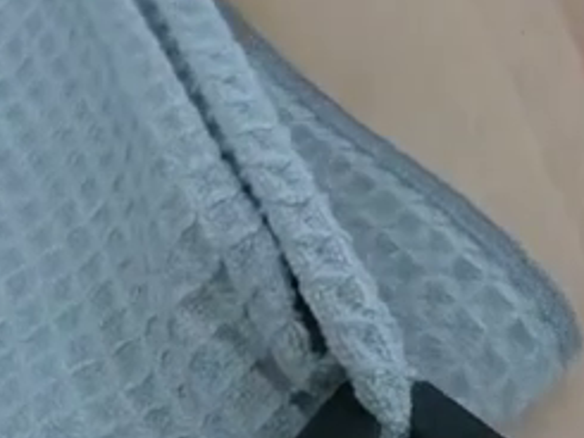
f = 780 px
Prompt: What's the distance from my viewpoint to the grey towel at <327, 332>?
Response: 0.110 meters

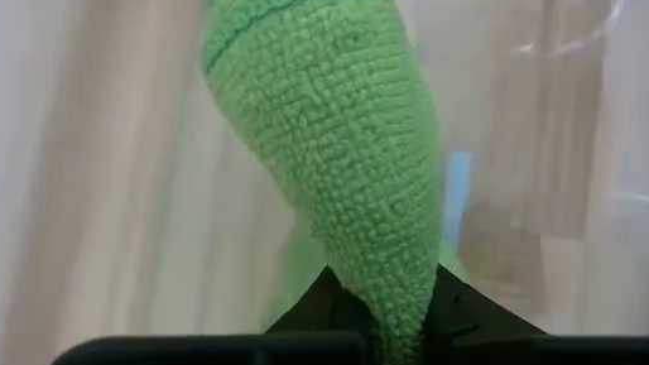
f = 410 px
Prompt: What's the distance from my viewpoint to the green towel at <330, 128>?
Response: 0.072 meters

